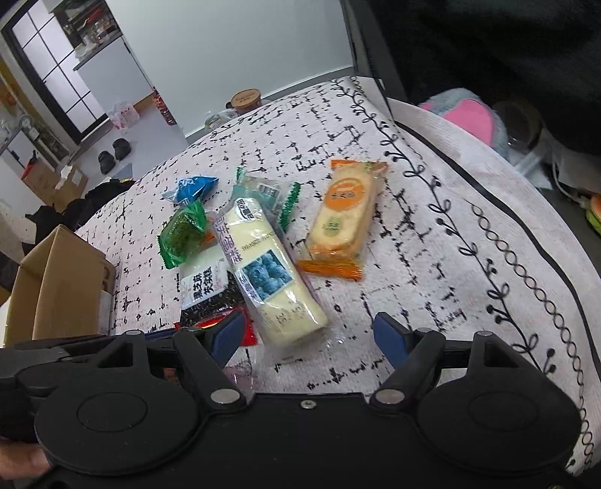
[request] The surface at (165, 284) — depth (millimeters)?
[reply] 261 millimeters, roughly.
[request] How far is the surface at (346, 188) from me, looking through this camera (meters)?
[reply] About 0.21 meters.
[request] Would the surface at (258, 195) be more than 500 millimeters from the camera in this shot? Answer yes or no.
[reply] No
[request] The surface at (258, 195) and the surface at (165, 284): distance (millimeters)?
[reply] That's roughly 136 millimeters.
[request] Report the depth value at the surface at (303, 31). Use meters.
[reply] The camera is 1.02 meters from the surface at (303, 31).
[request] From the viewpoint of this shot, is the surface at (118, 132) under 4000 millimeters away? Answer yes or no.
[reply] Yes
